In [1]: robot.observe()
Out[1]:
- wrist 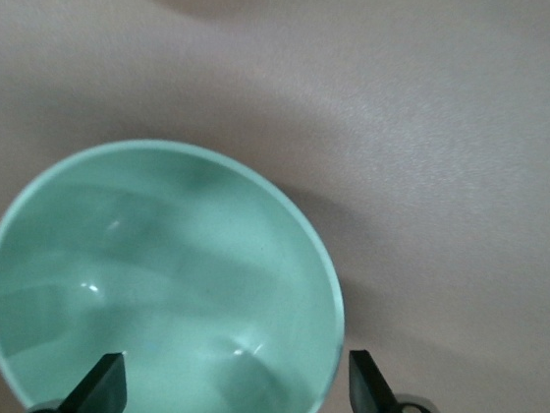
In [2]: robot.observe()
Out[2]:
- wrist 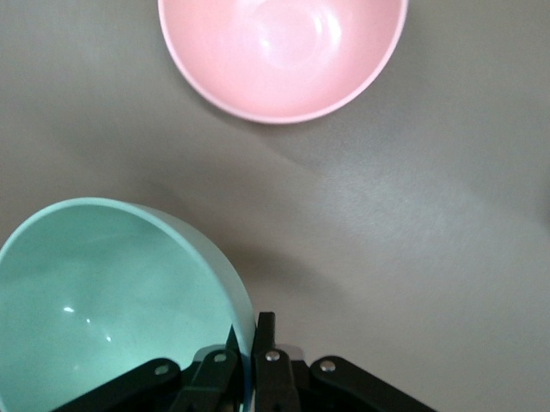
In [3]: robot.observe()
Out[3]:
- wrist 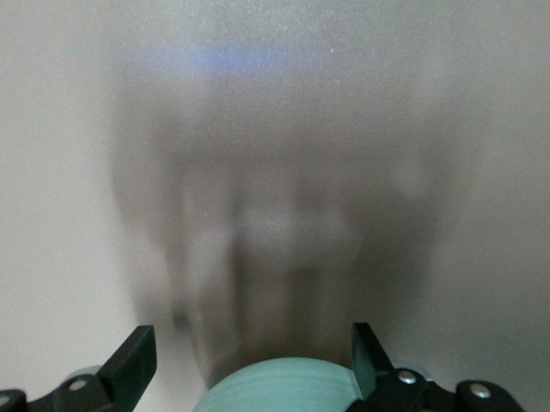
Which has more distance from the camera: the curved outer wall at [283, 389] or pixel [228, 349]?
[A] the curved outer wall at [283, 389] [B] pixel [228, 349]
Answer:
B
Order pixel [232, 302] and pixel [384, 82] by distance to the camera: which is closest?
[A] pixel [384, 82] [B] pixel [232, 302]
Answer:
A
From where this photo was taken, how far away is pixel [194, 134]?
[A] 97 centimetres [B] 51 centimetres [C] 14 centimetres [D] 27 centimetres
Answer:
C
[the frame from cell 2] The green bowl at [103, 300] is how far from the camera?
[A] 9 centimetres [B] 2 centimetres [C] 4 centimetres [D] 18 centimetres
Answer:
D
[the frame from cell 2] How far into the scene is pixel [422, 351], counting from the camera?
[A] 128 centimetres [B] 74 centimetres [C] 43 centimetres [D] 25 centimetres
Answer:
D
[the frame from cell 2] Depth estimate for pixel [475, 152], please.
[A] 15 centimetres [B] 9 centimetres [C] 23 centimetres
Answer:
C
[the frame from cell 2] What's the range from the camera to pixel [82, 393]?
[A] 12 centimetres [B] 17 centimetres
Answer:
B
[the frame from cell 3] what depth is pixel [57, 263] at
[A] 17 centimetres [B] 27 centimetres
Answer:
A
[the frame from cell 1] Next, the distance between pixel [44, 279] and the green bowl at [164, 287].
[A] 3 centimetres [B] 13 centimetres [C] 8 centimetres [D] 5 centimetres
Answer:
D
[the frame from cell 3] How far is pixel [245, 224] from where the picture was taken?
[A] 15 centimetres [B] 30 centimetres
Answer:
A
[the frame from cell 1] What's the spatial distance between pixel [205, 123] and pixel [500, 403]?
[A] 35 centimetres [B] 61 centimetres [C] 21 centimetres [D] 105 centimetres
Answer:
C
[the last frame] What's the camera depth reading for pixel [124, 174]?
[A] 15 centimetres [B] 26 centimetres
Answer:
A
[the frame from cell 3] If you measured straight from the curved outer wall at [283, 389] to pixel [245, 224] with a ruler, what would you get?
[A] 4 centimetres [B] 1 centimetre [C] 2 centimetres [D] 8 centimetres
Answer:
D
